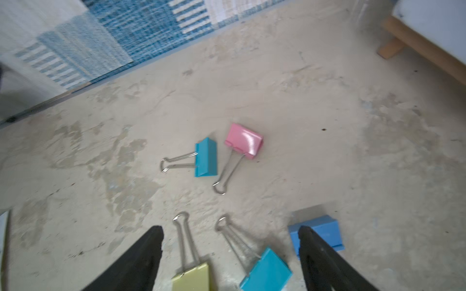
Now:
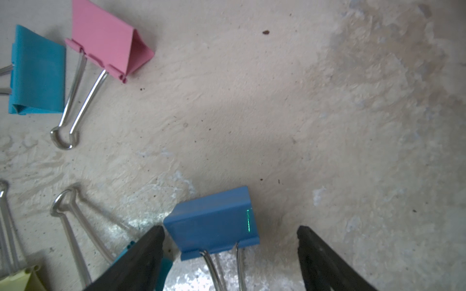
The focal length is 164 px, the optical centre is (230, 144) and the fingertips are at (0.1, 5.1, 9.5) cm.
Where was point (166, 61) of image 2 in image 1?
[270, 147]
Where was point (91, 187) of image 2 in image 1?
[234, 216]
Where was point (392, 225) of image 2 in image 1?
[433, 242]
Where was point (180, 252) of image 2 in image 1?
[294, 256]
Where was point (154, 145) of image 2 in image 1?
[268, 192]
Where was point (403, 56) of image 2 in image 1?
[410, 137]
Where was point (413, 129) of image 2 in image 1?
[430, 179]
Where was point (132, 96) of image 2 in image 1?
[253, 165]
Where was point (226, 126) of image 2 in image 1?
[309, 180]
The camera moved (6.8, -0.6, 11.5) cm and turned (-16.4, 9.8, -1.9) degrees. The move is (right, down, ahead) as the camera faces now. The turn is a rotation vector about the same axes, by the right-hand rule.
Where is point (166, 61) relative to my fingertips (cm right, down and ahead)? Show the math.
Same point in image 1: (270, 147)
Lens distortion: small
Corrected for the turn = (270, 147) rotated by (16.4, -9.8, 1.9) degrees = (243, 100)
Disparity in x = 243 - 166 = 77 px
Pixels from centre = 243 - 230 = 13 px
Depth = (focal length * move right - pixels from centre * move ahead) / disparity = (164 * 6.8 - 13 * 11.5) / 77 = (1115.2 - 149.5) / 77 = 965.7 / 77 = 12.5 cm
Right of the camera ~ -4.9 cm
Down from the camera ~ -5.9 cm
From the fingertips = (right, down, depth) - fingertips = (-4.9, -5.9, 12.5) - (0.1, 5.1, 9.5) = (-5.0, -11.0, 3.0) cm
Between the fingers? no
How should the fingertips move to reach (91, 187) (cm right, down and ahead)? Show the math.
Same point in image 1: (234, 216)
Lens distortion: small
Corrected for the turn = (234, 216) rotated by (16.4, -9.8, 1.9) degrees = (205, 165)
Disparity in x = 205 - 91 = 114 px
Pixels from centre = 205 - 230 = -25 px
Depth = (focal length * move right - pixels from centre * move ahead) / disparity = (164 * 6.8 - (-25) * 11.5) / 114 = (1115.2 - (-287.5)) / 114 = 1402.7 / 114 = 12.3 cm
Right of the camera ~ -10.5 cm
Down from the camera ~ 3.0 cm
From the fingertips = (right, down, depth) - fingertips = (-10.5, 3.0, 12.3) - (0.1, 5.1, 9.5) = (-10.6, -2.1, 2.8) cm
Between the fingers? no
